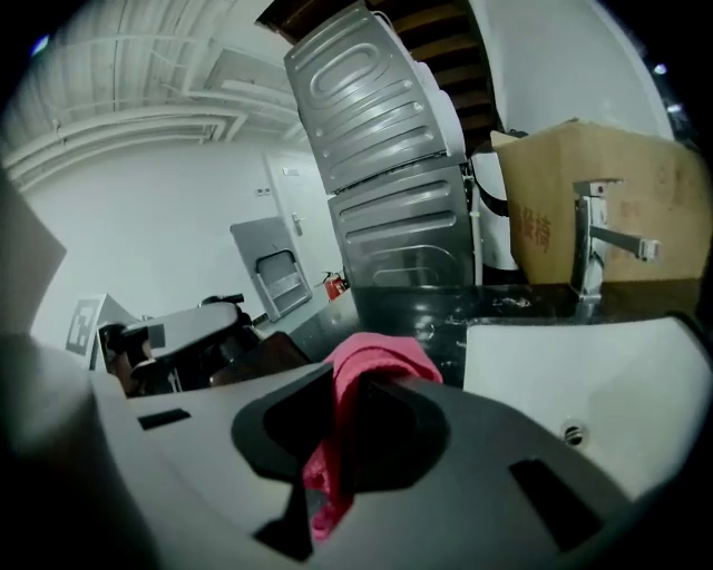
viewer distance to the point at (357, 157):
50.5 cm
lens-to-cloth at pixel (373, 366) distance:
8.4 cm
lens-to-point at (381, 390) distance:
7.1 cm
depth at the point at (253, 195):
173.3 cm
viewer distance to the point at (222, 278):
148.9 cm
